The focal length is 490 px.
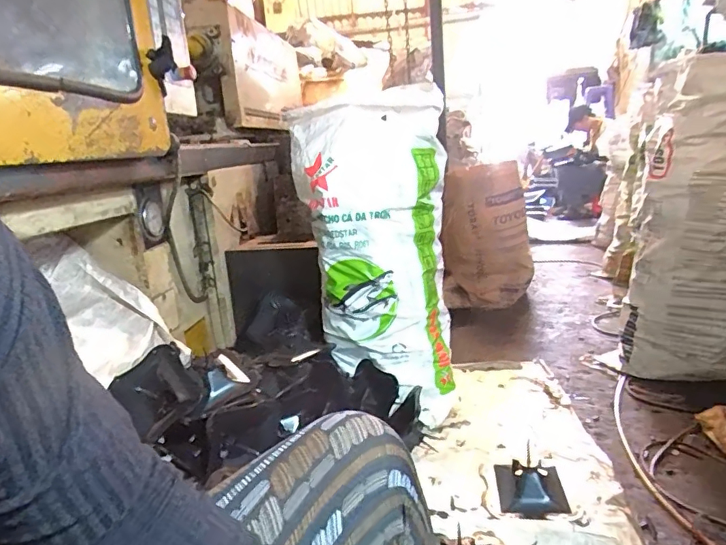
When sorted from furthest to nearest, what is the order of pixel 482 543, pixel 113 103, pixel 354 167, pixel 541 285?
pixel 541 285, pixel 354 167, pixel 113 103, pixel 482 543

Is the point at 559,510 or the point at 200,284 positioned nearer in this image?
the point at 559,510

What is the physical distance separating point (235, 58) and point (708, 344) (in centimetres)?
206.5

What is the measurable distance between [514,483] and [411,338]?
433 mm

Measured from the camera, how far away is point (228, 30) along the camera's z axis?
212.2 cm

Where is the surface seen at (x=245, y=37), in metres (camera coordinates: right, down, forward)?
(-0.545, -1.094, 2.299)

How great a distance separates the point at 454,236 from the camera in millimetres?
2092

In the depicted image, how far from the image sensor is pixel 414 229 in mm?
1273

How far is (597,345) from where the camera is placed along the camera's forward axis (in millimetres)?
1726

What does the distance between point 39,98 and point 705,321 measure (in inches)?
65.02

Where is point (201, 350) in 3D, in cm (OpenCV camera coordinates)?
(-52.6, 25.4, 161.1)

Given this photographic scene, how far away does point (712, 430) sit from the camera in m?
1.173

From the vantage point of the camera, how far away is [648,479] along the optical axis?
1.056m

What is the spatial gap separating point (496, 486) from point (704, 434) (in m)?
0.541

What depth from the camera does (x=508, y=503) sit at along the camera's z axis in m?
0.992

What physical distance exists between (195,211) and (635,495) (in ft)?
4.724

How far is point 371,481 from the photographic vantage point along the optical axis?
0.439 m

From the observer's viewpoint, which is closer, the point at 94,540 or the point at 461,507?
the point at 94,540

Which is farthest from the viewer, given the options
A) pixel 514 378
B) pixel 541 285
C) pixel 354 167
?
pixel 541 285

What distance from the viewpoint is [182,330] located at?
1.484 meters

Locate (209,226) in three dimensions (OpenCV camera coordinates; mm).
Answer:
(-515, -154, 1656)

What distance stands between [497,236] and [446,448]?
108.1 cm

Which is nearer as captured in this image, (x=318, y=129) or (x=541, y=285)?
(x=318, y=129)
